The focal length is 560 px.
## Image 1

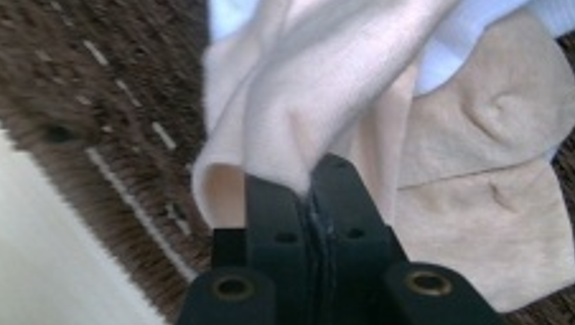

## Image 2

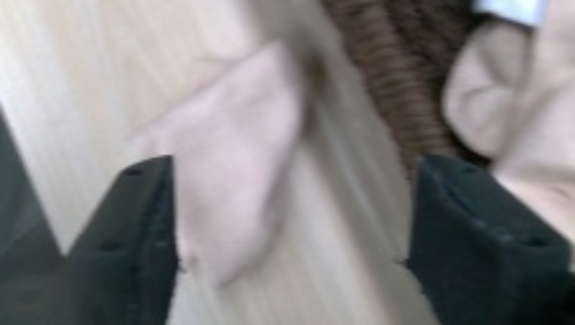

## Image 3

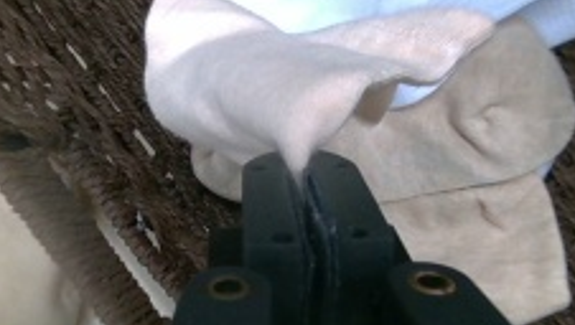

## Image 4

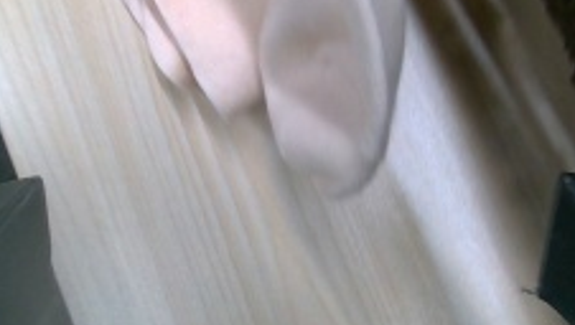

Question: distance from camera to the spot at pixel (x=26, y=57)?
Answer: about 173 millimeters

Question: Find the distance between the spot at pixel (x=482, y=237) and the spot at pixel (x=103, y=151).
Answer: about 116 millimeters

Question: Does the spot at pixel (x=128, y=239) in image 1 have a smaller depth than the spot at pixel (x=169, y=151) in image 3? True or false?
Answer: true

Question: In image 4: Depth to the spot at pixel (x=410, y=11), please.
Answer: about 164 millimeters

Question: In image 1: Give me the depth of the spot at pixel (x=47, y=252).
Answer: about 276 millimeters

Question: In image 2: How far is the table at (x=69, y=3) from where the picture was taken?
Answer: about 262 millimeters

